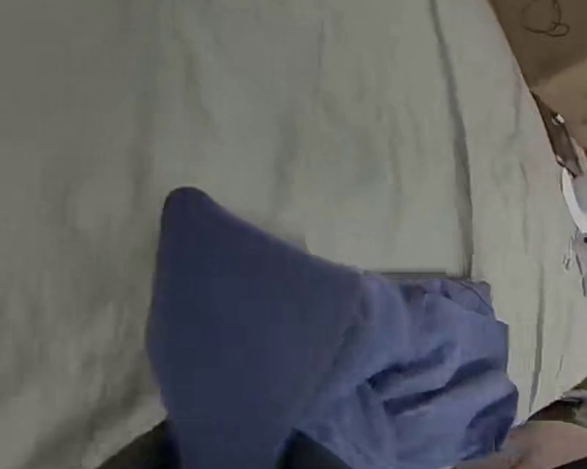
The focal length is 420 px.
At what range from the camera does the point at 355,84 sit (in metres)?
0.37

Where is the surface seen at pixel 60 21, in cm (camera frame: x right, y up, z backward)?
(-14.1, 13.6, -21.2)

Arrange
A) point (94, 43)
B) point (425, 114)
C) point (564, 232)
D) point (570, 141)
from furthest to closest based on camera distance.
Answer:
point (570, 141) > point (564, 232) > point (425, 114) > point (94, 43)

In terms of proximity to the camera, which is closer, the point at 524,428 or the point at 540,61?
the point at 524,428

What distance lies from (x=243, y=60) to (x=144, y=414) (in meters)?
0.25

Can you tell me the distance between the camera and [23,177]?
18.4 cm

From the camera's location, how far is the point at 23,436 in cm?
15.7

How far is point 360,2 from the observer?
43.0cm

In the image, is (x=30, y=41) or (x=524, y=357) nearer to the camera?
(x=30, y=41)

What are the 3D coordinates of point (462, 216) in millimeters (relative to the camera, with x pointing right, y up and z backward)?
(183, 19, -433)

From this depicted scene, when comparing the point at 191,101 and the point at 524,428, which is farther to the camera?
the point at 524,428

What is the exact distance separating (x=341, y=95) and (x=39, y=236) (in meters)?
0.27

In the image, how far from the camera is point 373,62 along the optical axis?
0.40 metres

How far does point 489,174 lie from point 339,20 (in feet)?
0.91

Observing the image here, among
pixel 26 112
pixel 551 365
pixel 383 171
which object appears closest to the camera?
pixel 26 112

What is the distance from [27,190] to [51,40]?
10.0cm

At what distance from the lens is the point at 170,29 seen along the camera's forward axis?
26.1 centimetres

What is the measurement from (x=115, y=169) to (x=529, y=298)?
53.3 centimetres

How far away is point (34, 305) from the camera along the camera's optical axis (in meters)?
0.17

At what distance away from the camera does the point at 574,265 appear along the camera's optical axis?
71.0 centimetres

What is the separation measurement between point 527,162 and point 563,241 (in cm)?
17.7

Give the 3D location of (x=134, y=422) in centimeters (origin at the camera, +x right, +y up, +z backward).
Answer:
(-8.0, -9.9, -19.2)

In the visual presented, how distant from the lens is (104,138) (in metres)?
0.22
